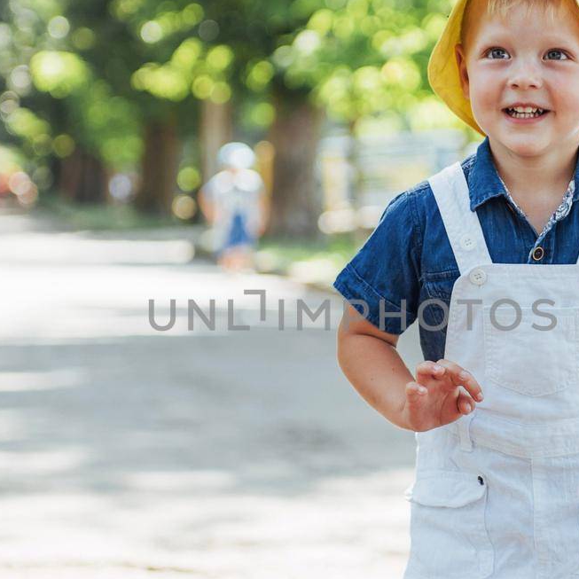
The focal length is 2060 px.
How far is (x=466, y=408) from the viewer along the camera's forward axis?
121 inches

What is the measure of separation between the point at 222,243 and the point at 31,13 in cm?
4677

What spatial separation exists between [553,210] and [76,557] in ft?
12.6

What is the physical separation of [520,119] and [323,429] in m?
7.28

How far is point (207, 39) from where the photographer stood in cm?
3604

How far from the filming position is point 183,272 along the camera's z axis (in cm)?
2749

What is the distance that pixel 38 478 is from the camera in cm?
864

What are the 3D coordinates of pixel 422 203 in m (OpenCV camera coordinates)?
(0.22, -0.14, 3.37)

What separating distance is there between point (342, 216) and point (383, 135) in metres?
16.6

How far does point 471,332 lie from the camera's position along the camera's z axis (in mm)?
3299

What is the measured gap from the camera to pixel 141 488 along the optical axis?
8.40 meters

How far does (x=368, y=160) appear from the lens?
4334cm

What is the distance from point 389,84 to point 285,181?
14.8 ft

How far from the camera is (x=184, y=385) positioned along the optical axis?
12636 mm

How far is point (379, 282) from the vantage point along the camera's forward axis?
132 inches

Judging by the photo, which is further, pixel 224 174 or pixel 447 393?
pixel 224 174

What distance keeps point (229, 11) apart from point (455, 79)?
32514 millimetres

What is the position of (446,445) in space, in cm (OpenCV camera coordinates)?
(25, 25, 333)

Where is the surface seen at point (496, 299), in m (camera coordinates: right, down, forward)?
(0.33, 0.02, 3.29)
